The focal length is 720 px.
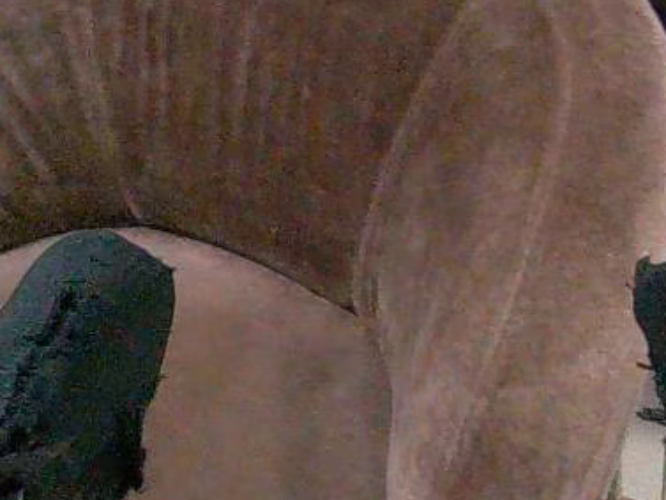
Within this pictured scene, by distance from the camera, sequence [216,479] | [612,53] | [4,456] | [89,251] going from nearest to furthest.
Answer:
[4,456] < [89,251] < [612,53] < [216,479]

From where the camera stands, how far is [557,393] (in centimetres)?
34.8

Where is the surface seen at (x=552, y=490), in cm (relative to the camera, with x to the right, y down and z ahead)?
(10.6, 11.6, 34.9)

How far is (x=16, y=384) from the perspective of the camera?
0.067 metres

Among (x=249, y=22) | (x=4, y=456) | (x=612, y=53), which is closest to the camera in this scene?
(x=4, y=456)

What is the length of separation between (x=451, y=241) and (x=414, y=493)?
0.147 meters

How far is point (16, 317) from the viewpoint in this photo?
0.245 feet

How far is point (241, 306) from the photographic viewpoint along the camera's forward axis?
696mm

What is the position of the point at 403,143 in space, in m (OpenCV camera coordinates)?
(0.054, -0.082, 0.545)

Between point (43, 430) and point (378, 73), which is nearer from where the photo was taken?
point (43, 430)

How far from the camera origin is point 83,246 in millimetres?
89

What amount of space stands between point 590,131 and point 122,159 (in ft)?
1.746

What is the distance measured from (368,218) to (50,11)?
407 millimetres

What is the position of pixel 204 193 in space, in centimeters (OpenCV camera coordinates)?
(-13.4, -5.9, 74.3)

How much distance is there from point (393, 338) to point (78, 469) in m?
0.466

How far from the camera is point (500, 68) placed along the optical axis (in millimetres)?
461

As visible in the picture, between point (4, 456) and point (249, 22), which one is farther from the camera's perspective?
point (249, 22)

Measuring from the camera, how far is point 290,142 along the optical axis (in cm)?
64.8

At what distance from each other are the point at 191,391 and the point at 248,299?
122 mm

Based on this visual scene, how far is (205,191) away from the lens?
74.0 centimetres

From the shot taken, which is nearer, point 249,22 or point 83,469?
point 83,469

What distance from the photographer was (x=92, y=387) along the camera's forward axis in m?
0.076

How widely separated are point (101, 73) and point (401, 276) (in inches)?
16.59
